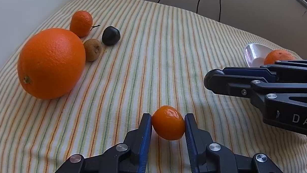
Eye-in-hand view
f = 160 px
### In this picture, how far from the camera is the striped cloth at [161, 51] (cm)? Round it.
about 21 cm

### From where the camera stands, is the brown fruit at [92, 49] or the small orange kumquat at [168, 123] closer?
the small orange kumquat

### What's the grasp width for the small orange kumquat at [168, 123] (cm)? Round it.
about 3 cm

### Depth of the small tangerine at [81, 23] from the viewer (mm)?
about 177 mm

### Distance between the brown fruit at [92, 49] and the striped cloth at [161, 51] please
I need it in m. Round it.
about 0.09 m

